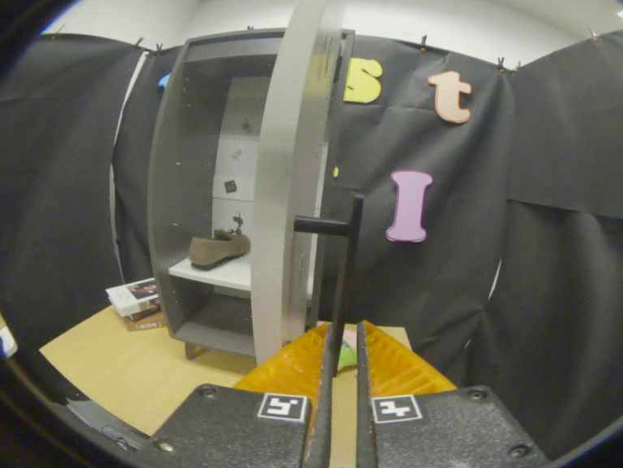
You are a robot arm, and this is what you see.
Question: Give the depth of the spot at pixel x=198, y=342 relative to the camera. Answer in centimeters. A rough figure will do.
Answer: 28 cm.

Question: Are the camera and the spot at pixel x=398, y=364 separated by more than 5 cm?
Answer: Yes.

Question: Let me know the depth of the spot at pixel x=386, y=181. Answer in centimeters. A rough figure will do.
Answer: 43 cm.

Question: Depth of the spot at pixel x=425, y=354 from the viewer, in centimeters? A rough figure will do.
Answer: 47 cm.

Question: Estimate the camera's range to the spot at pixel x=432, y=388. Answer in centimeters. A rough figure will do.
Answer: 7 cm.

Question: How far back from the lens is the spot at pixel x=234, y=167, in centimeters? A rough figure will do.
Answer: 31 cm.

